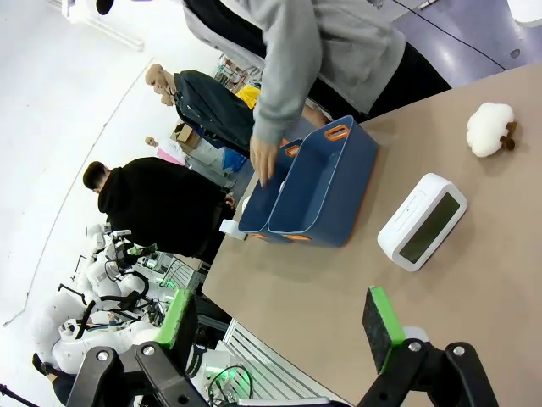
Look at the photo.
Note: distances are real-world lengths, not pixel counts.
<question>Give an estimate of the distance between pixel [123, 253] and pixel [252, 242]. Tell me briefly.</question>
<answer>Between pixel [123, 253] and pixel [252, 242], the distance is 53.3 cm.</answer>
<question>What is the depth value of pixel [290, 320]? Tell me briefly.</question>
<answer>In camera coordinates, pixel [290, 320] has a depth of 62.6 cm.</answer>
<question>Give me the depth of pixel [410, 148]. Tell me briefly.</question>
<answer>The camera sees pixel [410, 148] at a depth of 55.1 cm.</answer>
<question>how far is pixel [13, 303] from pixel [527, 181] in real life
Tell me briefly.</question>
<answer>Pixel [527, 181] and pixel [13, 303] sit about 530.5 cm from each other.</answer>
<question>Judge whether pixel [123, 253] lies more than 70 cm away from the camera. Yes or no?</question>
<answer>yes</answer>
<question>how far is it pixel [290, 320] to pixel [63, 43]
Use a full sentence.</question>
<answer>A straight line from pixel [290, 320] to pixel [63, 43] would be 567.1 cm long.</answer>
